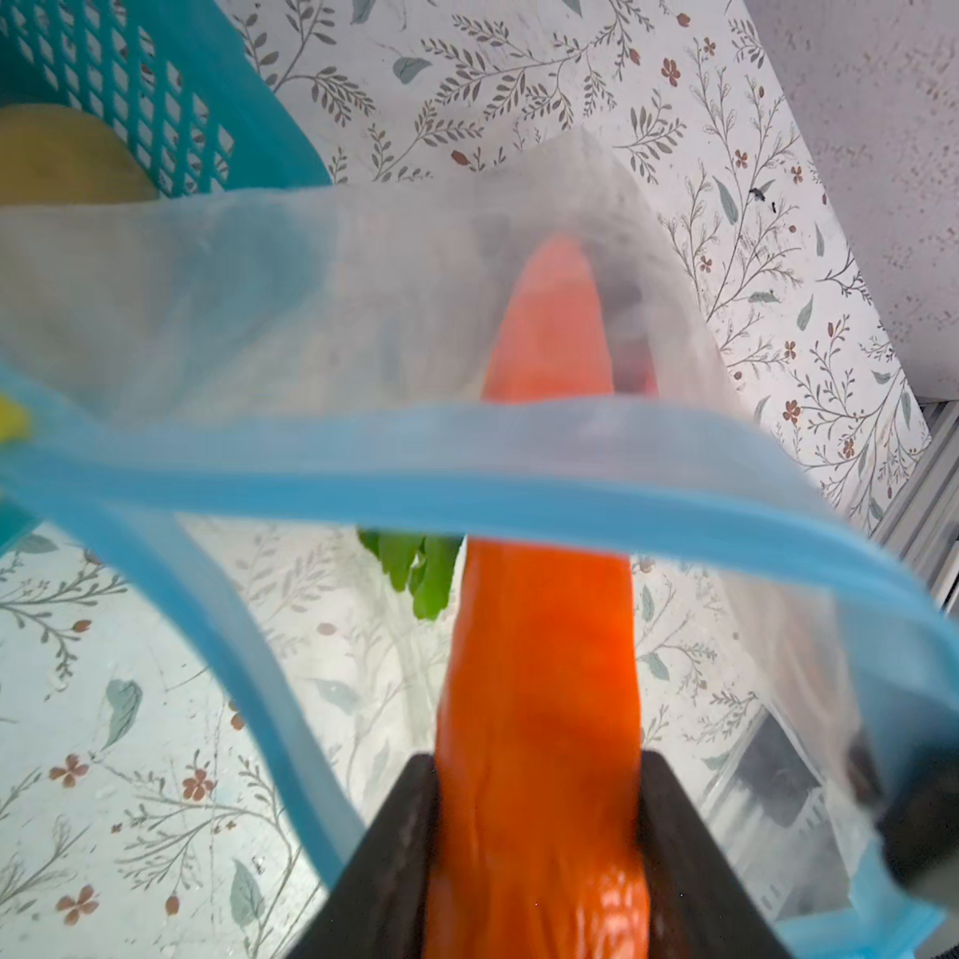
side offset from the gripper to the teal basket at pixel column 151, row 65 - left by 4.8 inches
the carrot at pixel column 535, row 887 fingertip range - 0.9 inches
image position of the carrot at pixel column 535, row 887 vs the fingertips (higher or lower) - lower
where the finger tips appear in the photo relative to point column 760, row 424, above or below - below
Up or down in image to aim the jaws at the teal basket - up
